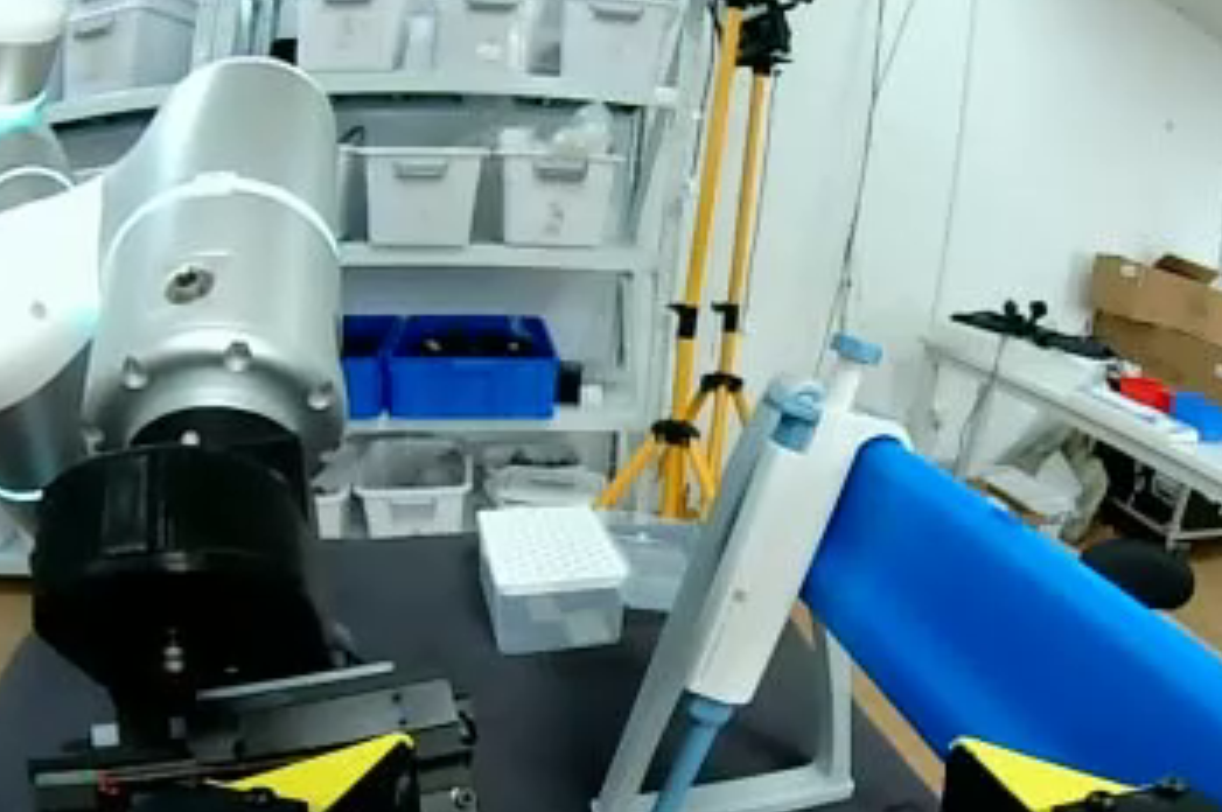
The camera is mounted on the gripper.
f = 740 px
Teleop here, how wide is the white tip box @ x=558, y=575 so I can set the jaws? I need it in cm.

Around 11.2 cm across.

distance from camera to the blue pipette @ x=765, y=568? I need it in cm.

Maybe 26.2 cm.

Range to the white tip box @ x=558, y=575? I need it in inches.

Depth: 21.8 in.

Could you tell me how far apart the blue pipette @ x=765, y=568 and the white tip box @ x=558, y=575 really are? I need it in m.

It's about 0.320 m.

